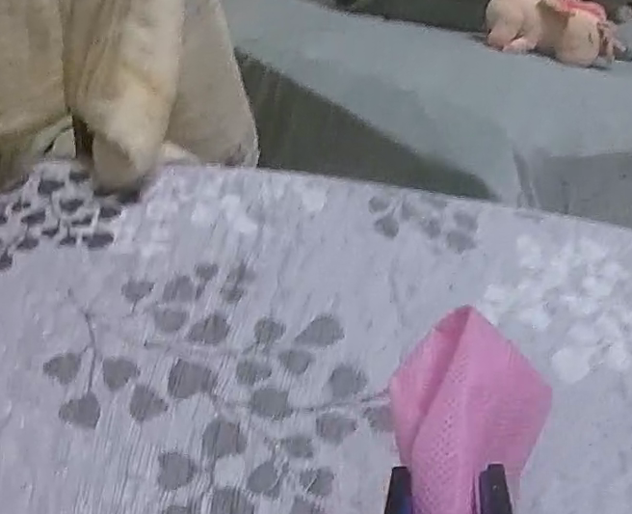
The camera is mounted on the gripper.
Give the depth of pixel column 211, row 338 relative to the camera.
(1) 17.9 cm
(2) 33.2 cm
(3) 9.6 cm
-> (2) 33.2 cm
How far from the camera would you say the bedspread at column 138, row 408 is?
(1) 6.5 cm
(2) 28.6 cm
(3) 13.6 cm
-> (2) 28.6 cm
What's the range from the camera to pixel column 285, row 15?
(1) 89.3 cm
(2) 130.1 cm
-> (2) 130.1 cm
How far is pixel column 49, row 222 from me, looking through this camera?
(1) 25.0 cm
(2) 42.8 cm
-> (2) 42.8 cm
